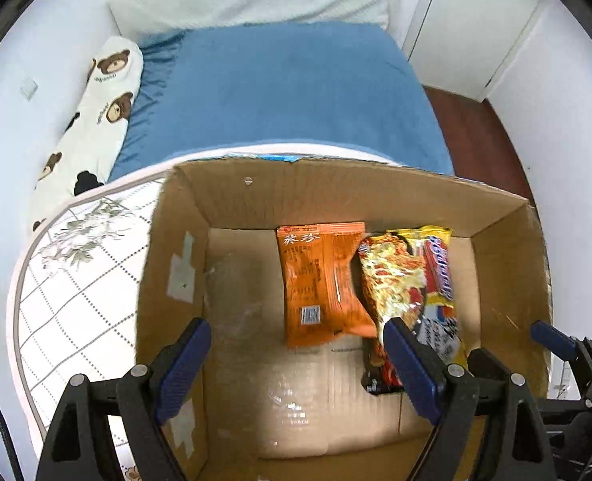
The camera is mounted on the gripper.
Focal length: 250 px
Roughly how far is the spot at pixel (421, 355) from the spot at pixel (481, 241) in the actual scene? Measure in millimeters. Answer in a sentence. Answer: Between the spot at pixel (421, 355) and the spot at pixel (481, 241), the distance is 245 millimetres.
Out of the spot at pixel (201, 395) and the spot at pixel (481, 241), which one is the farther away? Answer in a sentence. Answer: Between the spot at pixel (201, 395) and the spot at pixel (481, 241), the object deeper in the scene is the spot at pixel (481, 241).
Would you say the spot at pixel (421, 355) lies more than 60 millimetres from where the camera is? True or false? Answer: True.
